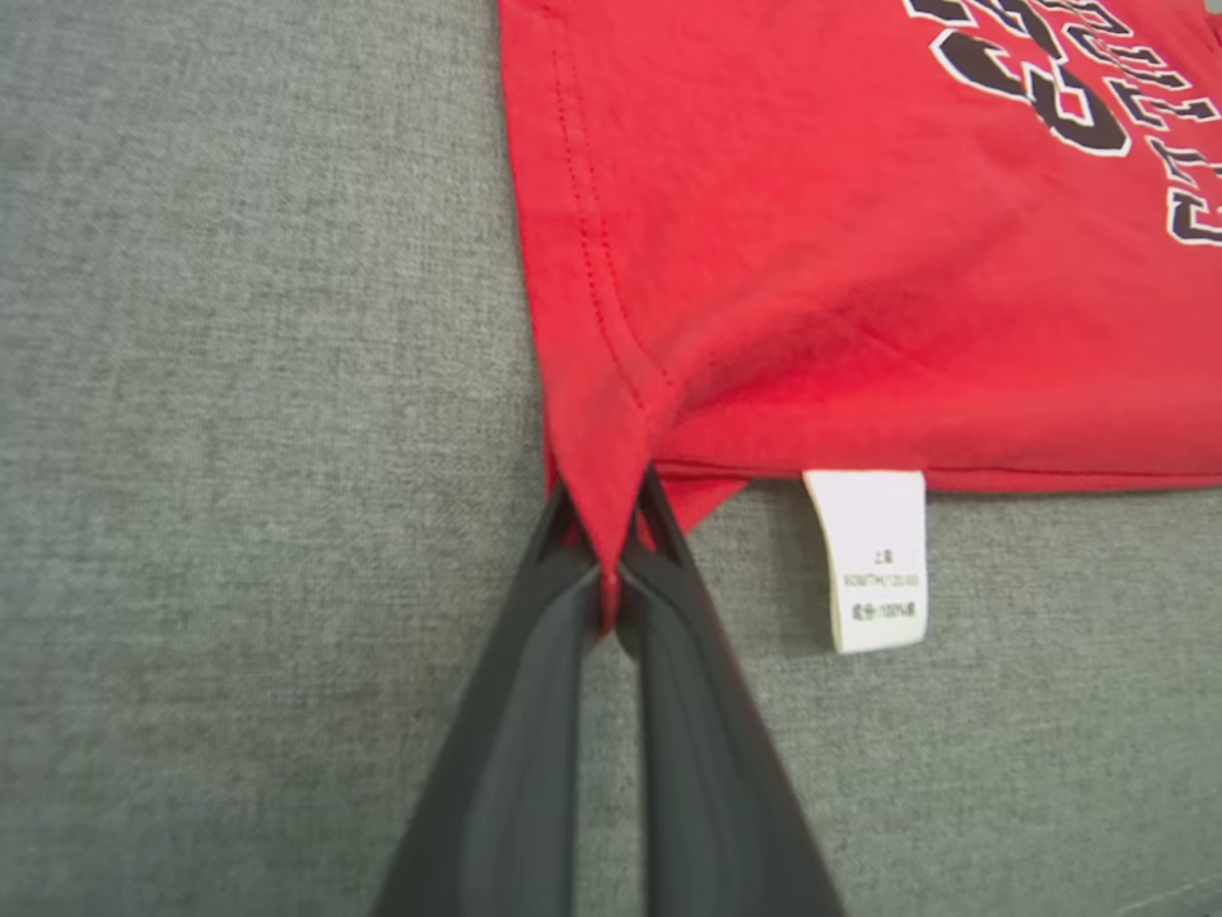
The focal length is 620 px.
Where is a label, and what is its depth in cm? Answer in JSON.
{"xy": [875, 561], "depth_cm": 10.7}
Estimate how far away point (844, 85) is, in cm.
15.6
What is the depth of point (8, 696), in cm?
7.0
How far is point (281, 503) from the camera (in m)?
0.087
